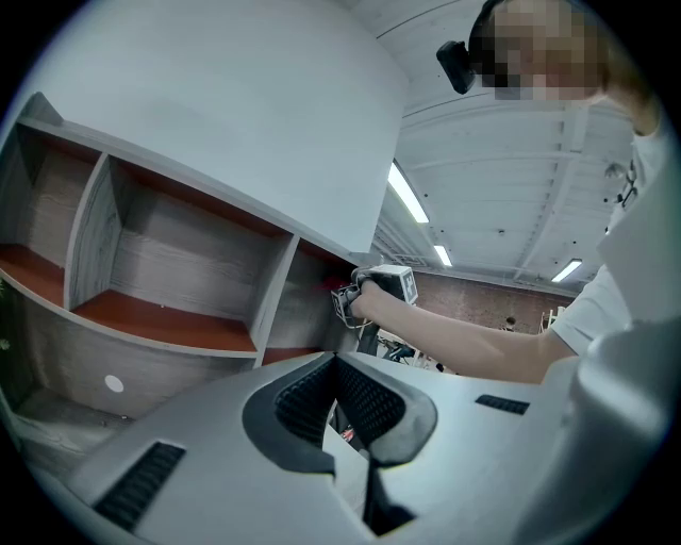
Operator: Estimate the real-world distance between pixel <378, 138> and pixel <216, 316>. Measure in centimetres.
Robot: approx 82.9 centimeters
Operator: Which one is more in the foreground, pixel <216, 316> or pixel <408, 354>?
Robot: Pixel <216, 316> sits closer.
Operator: Say whether pixel <313, 161> sits closer to the lens than pixel <378, 138> does. Yes or no?
Robot: Yes.
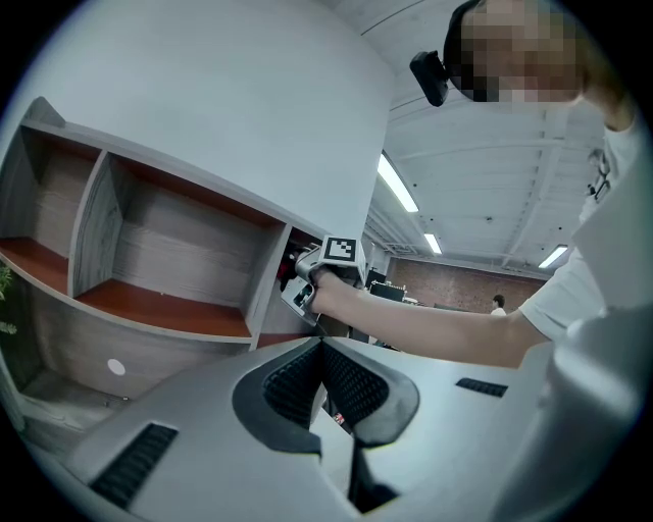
Operator: Estimate the real-world distance between pixel <305, 272> and pixel <377, 265>. Measure in centimetres.
Robot: approx 542.2 centimeters
Operator: Which one is more in the foreground, pixel <387, 325> or pixel <398, 245>?
Robot: Pixel <387, 325> sits closer.
Operator: Say whether pixel <391, 299> sits closer to the lens than pixel <305, 272> does. Yes or no?
Robot: No.
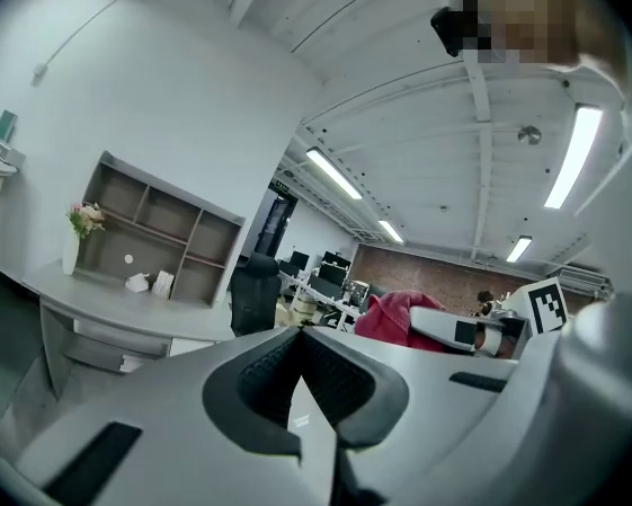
Operator: Estimate the real-world distance between pixel <169, 176> and pixel <349, 200>. Measure in centimetres.
Robot: approx 373.4 centimeters
Operator: Which one is more in the foreground, pixel <169, 176> or pixel <354, 89>?
Robot: Pixel <169, 176> sits closer.
Operator: Say whether pixel <386, 107> sits closer to the lens than pixel <349, 200> does. Yes or no?
Robot: Yes.
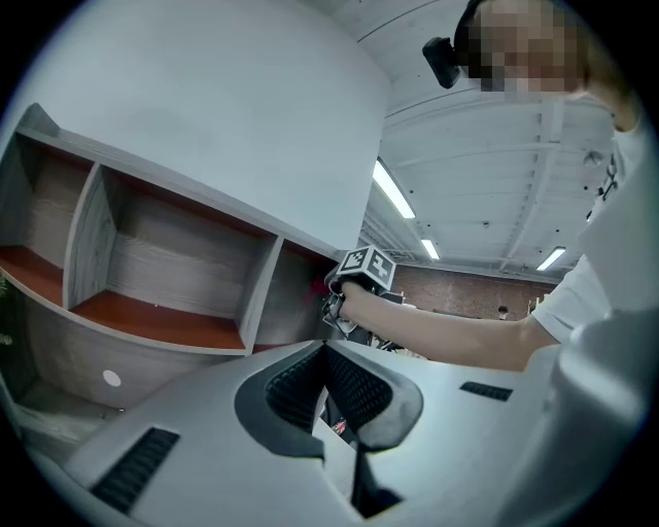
Operator: Estimate the real-world distance between pixel <214, 180> and pixel <390, 299>. Measure in centimetres.
Robot: approx 262.5 centimeters
Operator: Which one is more in the foreground, pixel <214, 180> or pixel <390, 299>?
Robot: Pixel <214, 180> sits closer.
Operator: Say whether pixel <407, 205> sits closer to the lens than pixel <285, 270> does. Yes or no?
Robot: No.
